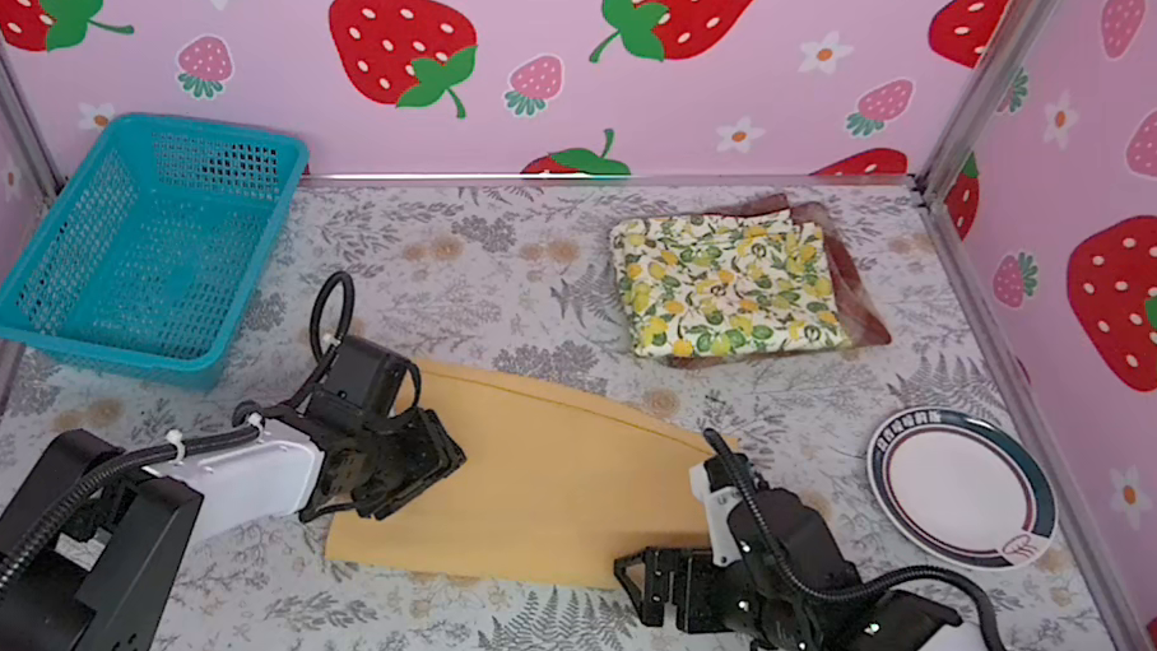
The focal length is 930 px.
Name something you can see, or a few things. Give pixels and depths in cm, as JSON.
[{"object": "red plaid skirt", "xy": [862, 322], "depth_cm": 107.6}, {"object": "teal plastic basket", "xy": [149, 263], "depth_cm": 115.8}]
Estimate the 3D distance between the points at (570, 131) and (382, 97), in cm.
25.1
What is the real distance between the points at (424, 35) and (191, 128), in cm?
32.2
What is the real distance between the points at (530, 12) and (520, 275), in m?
0.314
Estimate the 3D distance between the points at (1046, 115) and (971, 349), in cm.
27.8
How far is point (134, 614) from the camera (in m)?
0.487
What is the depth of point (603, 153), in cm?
124.8
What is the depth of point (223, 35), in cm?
110.5
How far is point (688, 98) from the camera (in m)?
1.185
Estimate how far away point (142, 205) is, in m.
1.206
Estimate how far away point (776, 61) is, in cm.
114.2
